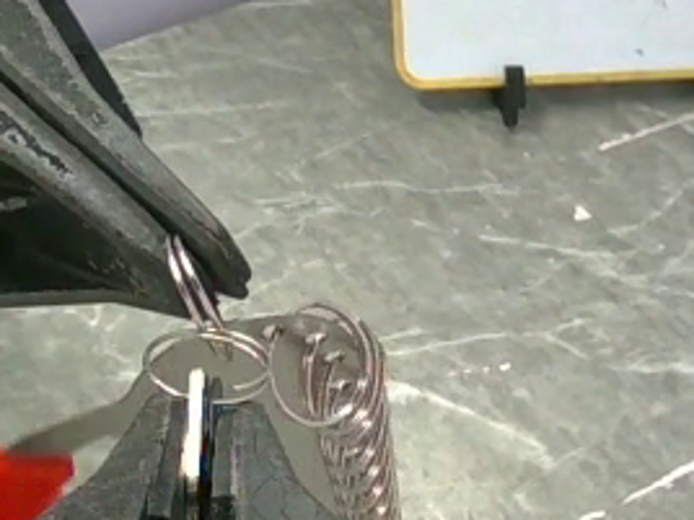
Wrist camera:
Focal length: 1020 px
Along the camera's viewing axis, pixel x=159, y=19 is 83.4 cm out.
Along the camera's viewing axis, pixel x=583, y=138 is 72.5 cm out.
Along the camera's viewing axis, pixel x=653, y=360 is 60.0 cm out.
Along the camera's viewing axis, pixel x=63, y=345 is 60.8 cm out.
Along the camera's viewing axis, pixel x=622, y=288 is 63.6 cm out.
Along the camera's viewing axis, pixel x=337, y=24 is 81.7 cm out.
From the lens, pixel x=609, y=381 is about 59.0 cm away.
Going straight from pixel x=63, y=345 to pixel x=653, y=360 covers 34.8 cm.
